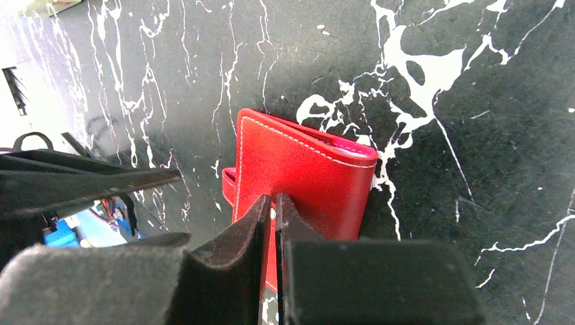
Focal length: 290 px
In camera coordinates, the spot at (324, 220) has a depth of 5.4 inches.
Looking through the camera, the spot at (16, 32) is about 16.0 inches away.
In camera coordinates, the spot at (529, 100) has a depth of 3.4 inches.
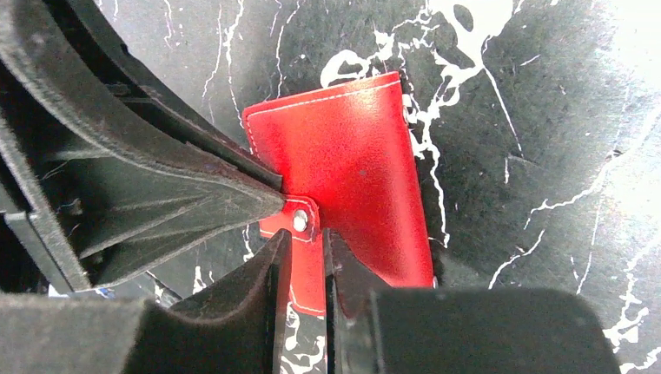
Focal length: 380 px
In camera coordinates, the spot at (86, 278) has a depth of 4.7 inches.
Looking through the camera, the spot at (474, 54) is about 5.0 inches away.
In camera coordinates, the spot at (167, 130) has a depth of 5.1 inches.
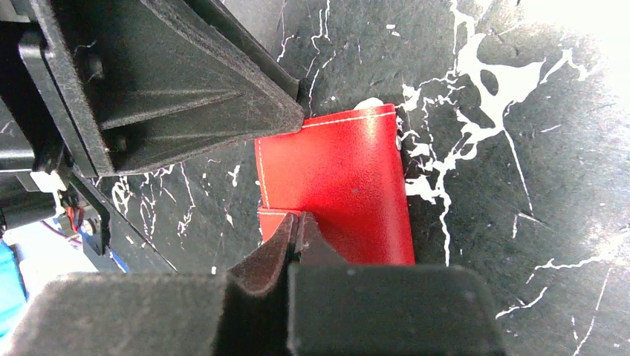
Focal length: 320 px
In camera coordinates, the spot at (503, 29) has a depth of 4.2 inches.
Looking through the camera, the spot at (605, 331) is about 4.5 inches away.
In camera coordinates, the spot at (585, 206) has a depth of 4.2 inches.
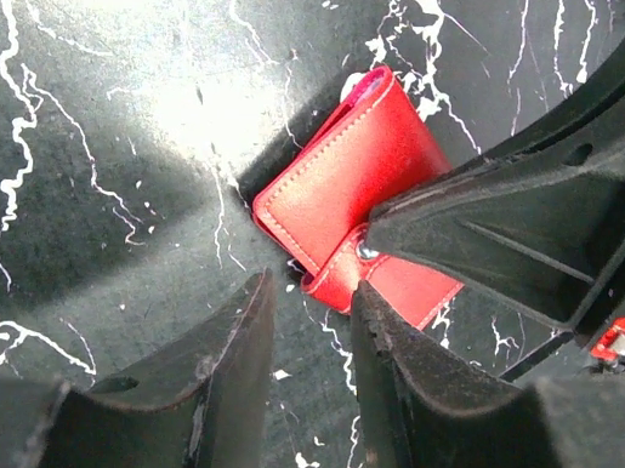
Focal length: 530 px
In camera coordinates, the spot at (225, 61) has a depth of 6.8 inches.
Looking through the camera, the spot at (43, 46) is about 5.7 inches away.
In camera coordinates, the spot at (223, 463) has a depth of 2.9 inches.
